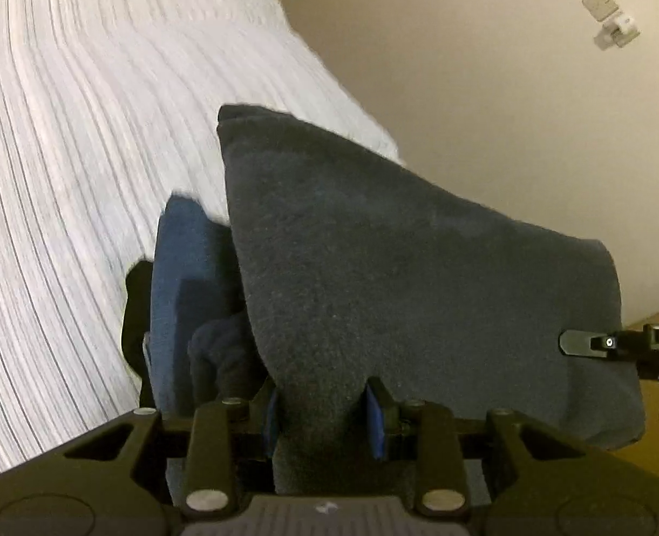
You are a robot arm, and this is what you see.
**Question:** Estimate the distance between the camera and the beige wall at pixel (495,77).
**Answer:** around 110.1 cm

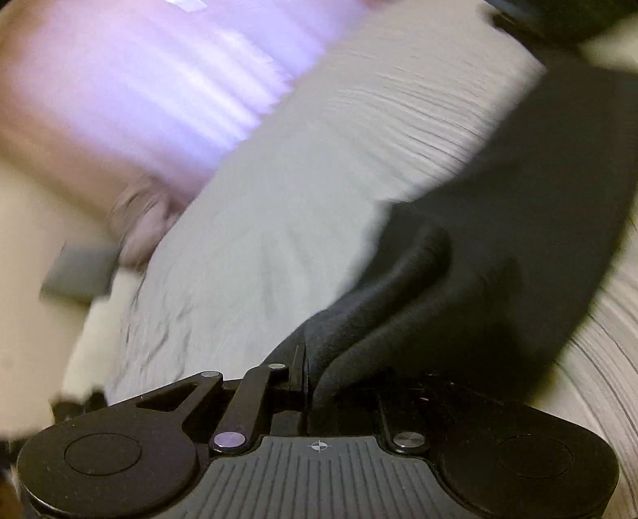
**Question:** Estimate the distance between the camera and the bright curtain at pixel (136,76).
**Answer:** around 118.5 cm

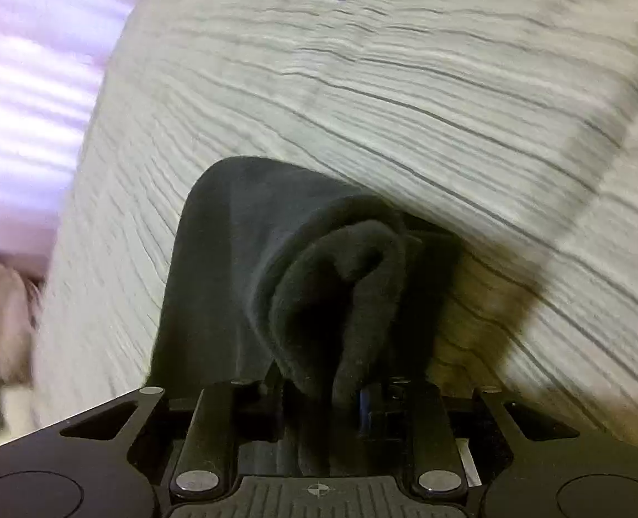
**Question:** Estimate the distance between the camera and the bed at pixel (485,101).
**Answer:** around 17.6 cm

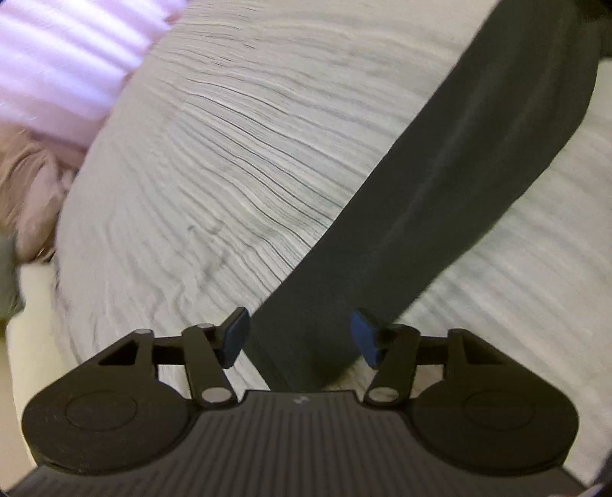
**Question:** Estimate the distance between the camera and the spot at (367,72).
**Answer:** around 30.2 cm

